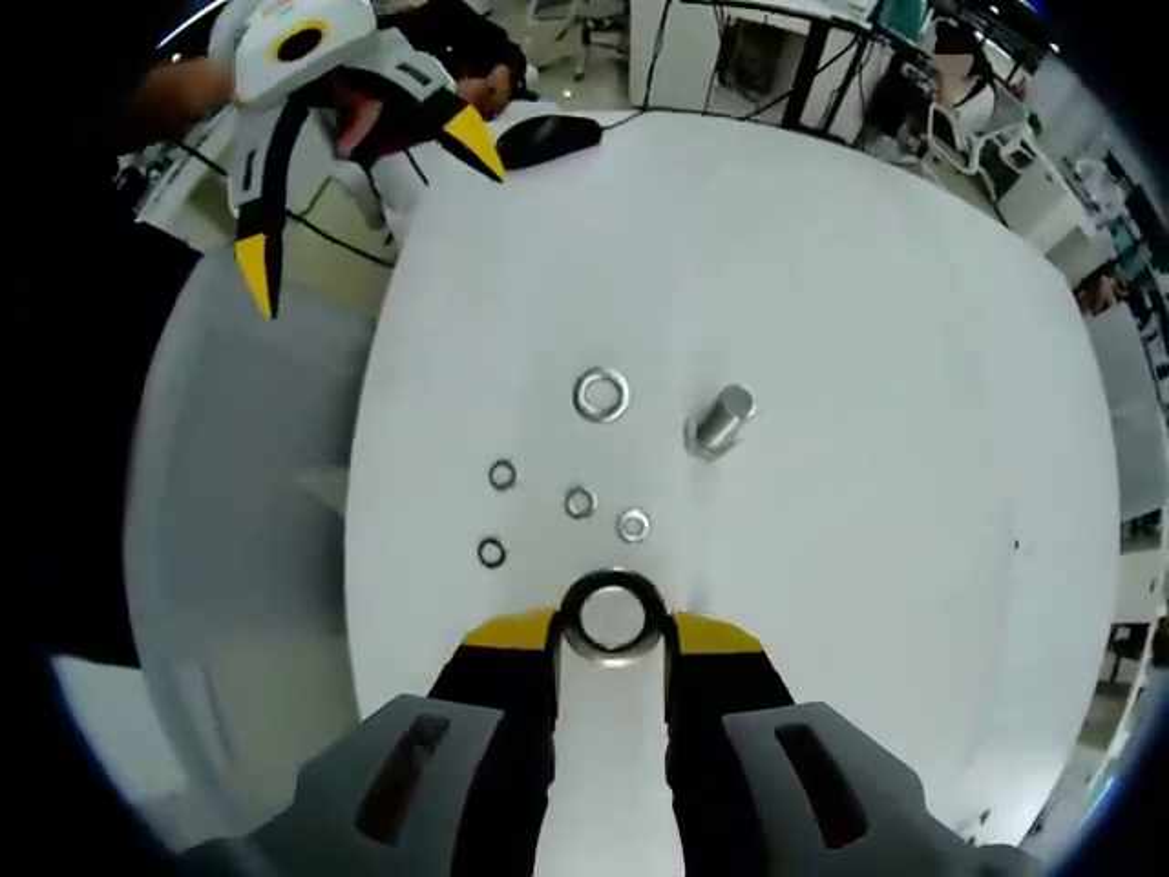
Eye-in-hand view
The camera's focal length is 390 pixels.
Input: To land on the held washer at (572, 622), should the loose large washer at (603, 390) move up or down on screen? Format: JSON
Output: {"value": "down"}
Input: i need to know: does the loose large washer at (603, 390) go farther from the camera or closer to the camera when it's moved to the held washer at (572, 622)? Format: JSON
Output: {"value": "closer"}
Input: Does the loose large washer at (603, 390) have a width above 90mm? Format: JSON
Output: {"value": false}
